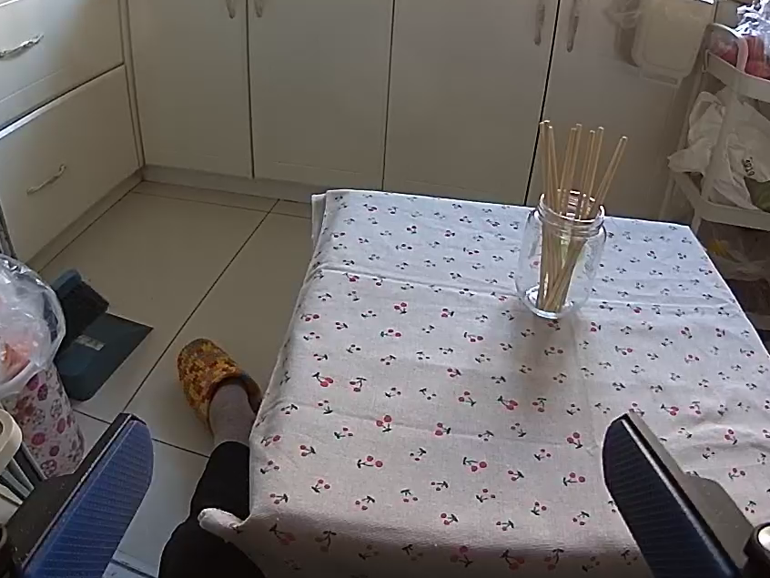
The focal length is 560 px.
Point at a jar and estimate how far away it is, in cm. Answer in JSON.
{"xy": [562, 247], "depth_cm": 52.2}
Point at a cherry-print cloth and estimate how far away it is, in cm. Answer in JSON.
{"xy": [431, 427], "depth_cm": 44.1}
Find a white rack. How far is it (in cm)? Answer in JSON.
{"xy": [740, 90], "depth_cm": 88.2}
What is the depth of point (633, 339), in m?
0.544
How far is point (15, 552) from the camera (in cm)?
6.4
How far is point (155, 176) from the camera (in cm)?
162.3
